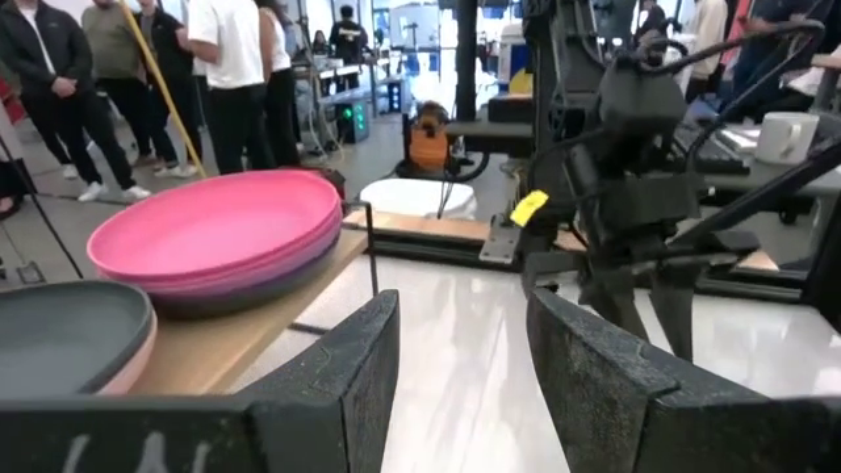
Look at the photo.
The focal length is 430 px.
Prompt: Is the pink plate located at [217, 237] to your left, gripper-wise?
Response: yes

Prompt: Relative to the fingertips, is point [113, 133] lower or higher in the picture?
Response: higher

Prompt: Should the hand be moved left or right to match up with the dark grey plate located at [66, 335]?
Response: left

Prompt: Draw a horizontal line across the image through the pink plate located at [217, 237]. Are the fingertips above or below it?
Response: below

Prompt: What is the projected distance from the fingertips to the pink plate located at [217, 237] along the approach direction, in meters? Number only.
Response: 0.255

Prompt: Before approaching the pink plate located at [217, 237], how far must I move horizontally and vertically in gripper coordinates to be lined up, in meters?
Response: 0.193 left, 0.069 down

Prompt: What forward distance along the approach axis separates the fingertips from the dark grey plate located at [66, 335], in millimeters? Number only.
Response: 139

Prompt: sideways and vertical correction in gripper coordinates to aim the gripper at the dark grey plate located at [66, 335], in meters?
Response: 0.244 left, 0.096 down

